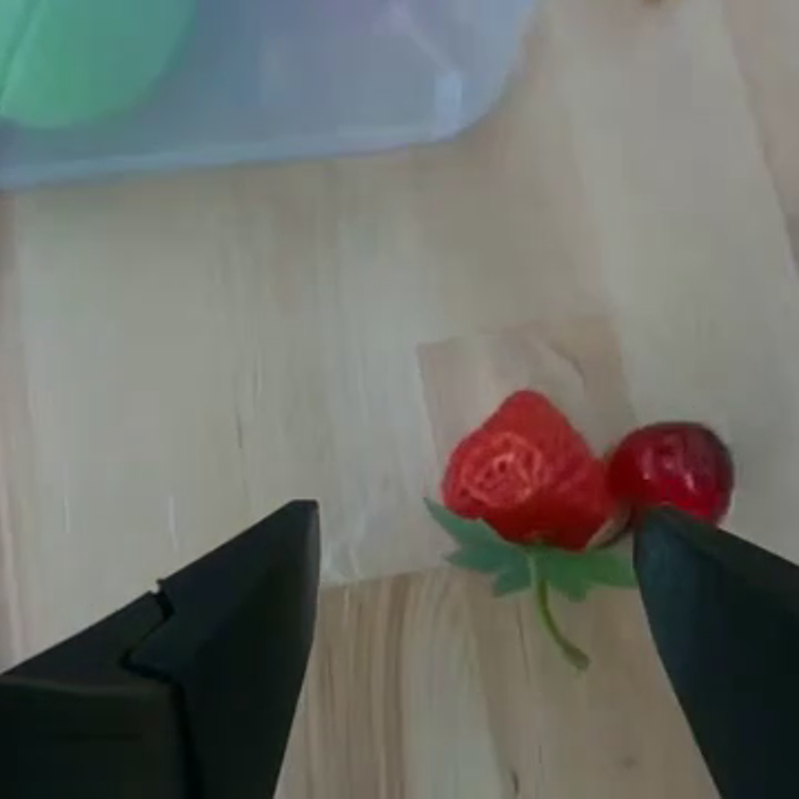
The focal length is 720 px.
If this photo were flipped top-to-bottom, which side of the small red cherry at column 671, row 464 would the red strawberry at column 524, row 480 be on: right or left?
Answer:
left
A robot computes the horizontal offset from the red strawberry at column 524, row 480 to the small red cherry at column 671, row 464 in image pixels, with x increasing rightward. Is that offset negative or positive?
Answer:
positive
